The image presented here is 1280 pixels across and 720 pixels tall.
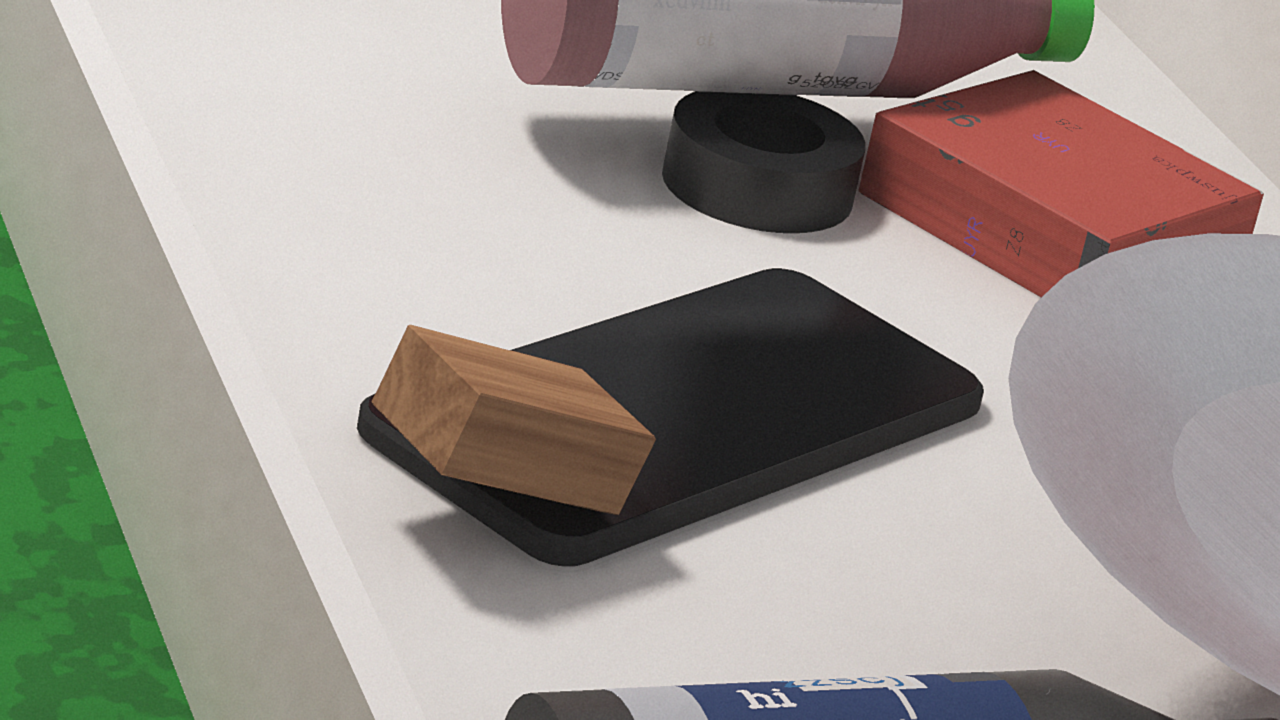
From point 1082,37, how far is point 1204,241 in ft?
0.727

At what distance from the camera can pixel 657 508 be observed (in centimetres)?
86.8

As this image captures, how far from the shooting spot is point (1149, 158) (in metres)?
1.052

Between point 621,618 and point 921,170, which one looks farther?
point 921,170

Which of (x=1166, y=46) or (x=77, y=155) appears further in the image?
(x=1166, y=46)

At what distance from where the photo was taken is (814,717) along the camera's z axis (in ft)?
2.348

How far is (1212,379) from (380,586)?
195mm

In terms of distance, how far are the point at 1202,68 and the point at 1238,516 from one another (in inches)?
14.98

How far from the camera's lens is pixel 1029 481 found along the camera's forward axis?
92.7 centimetres

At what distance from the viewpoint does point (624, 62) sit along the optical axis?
102.1cm

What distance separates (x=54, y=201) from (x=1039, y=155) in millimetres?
291

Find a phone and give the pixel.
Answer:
[720,408]

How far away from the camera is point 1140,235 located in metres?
1.008

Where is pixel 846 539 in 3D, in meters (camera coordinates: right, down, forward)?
(0.050, 0.043, 0.886)

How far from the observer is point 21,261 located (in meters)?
0.941

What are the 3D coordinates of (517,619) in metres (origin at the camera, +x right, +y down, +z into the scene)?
(-0.028, 0.058, 0.830)

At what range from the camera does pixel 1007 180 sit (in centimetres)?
102.1

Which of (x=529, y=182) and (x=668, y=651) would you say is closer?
(x=668, y=651)
